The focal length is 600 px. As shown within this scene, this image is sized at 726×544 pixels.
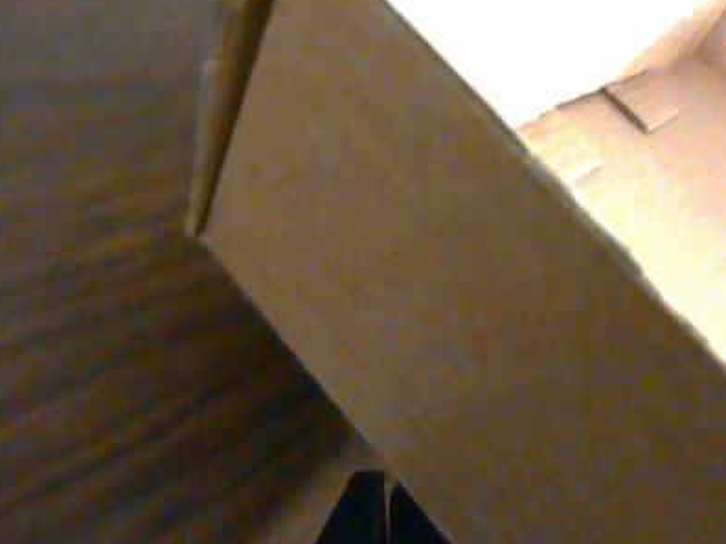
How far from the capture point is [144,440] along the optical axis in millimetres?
87

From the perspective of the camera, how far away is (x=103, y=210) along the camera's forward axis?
85mm

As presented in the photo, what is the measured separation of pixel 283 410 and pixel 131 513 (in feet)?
0.09

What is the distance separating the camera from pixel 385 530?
0.238 feet

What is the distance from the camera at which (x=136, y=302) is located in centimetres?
8.8

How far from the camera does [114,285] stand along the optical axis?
0.281 ft

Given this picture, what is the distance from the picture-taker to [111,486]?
0.08 m

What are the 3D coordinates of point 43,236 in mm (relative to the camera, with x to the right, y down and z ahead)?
(-41, -5, 79)

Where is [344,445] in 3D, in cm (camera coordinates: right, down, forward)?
(-0.3, 3.3, 11.1)

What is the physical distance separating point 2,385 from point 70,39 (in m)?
0.05

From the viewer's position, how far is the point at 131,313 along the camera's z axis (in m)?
0.09

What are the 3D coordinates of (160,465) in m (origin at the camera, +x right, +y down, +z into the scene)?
(-0.030, 0.029, 0.089)

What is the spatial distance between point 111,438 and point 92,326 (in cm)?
1.6

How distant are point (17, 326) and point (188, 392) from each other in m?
0.03

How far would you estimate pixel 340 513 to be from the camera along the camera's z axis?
75 millimetres

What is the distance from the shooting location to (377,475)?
88mm
